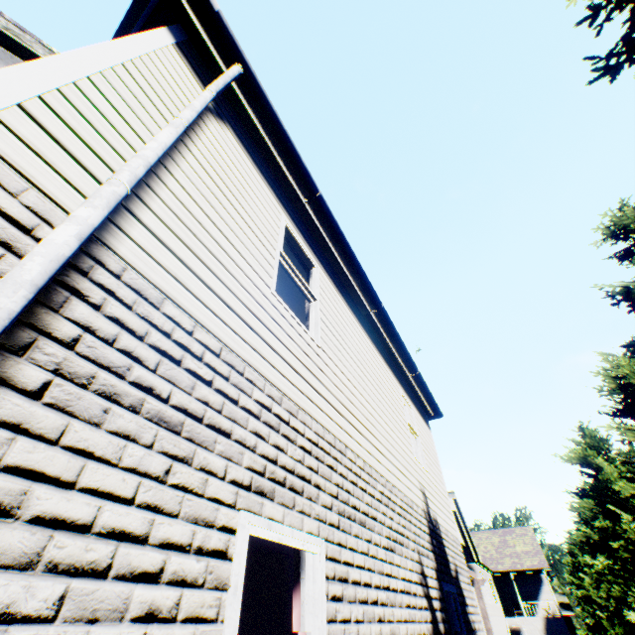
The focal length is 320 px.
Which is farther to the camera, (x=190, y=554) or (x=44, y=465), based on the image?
(x=190, y=554)

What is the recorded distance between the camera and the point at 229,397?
210cm

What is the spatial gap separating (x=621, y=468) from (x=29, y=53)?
20.2 meters

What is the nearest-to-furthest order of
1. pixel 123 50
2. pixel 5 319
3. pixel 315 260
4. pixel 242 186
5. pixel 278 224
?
pixel 5 319 → pixel 123 50 → pixel 242 186 → pixel 278 224 → pixel 315 260

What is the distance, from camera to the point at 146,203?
6.66ft

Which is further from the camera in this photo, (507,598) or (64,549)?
(507,598)

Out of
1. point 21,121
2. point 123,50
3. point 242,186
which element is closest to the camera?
point 21,121

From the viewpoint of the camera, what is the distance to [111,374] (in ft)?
4.75

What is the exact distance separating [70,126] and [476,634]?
919cm

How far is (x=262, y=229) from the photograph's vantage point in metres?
3.53

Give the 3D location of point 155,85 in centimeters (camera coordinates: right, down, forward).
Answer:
(-133, -190, 260)

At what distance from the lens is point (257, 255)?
10.5 feet

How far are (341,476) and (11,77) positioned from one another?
3.61 metres

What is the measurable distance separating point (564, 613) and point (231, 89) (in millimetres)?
64658

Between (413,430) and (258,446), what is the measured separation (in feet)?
19.6

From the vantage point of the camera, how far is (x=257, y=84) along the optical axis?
384 cm

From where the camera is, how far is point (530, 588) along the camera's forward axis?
107ft

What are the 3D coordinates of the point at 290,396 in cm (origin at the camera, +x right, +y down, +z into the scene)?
(-24, 70, 281)

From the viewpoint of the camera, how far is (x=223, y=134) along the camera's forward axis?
3486 millimetres

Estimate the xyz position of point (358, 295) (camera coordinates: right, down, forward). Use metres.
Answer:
(0.81, -0.44, 6.26)

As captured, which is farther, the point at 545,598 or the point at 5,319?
the point at 545,598

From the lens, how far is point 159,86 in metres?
2.65

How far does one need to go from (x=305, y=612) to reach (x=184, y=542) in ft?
4.61
